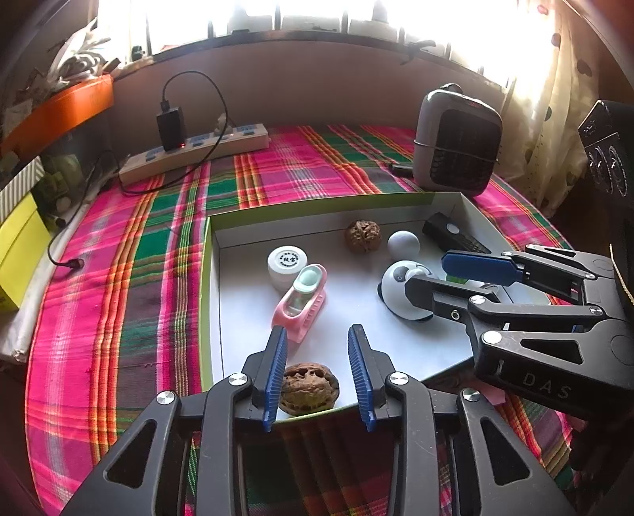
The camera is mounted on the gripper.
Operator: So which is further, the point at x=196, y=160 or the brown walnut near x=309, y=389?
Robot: The point at x=196, y=160, it's more distant.
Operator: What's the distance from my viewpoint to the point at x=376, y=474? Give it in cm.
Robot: Around 9.4 centimetres.
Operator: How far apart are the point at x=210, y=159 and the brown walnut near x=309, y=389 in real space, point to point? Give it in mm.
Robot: I'd say 353 millimetres.
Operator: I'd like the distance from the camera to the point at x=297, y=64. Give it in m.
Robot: Its depth is about 0.362 metres.
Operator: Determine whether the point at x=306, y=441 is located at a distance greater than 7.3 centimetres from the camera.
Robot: Yep
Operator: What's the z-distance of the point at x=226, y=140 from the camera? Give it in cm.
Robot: Estimated at 31.7 centimetres.
